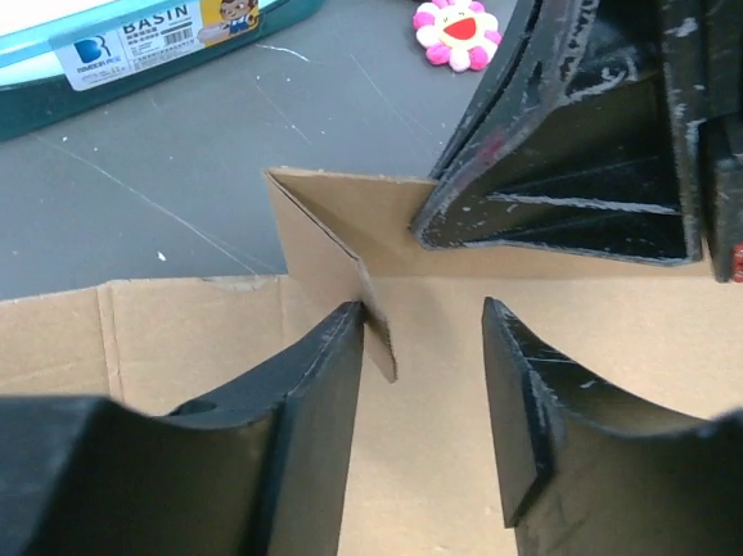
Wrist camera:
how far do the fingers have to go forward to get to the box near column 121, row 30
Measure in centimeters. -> 19.2cm
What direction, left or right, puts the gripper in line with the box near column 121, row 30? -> left
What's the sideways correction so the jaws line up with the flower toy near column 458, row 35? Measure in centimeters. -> right 2.7cm
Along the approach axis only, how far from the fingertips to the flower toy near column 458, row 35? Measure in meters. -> 0.295m
